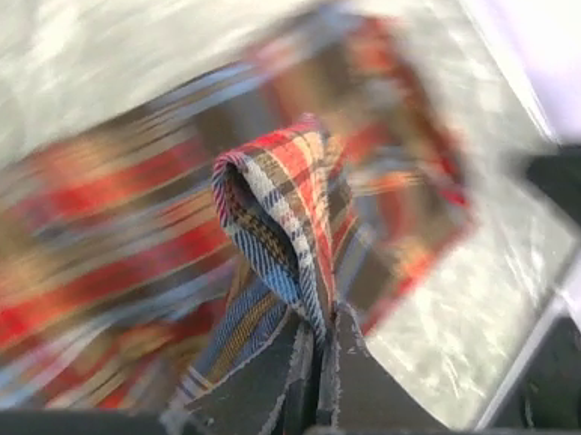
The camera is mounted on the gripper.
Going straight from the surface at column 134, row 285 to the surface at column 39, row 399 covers 7.8 cm.
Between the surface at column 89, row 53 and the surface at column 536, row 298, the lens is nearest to the surface at column 89, row 53.
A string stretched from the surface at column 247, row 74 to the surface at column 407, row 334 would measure 24.3 cm.
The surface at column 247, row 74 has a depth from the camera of 41.3 cm.
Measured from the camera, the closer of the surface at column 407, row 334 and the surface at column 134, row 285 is the surface at column 134, row 285.
